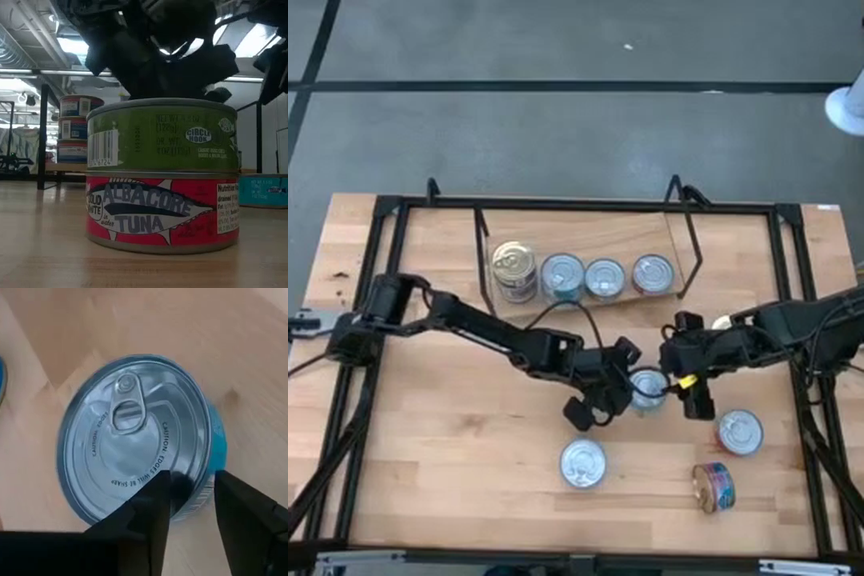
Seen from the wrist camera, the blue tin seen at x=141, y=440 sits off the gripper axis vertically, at 0.5in up.
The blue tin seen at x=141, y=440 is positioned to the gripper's left.
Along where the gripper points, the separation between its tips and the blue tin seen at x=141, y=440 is 0.5in.
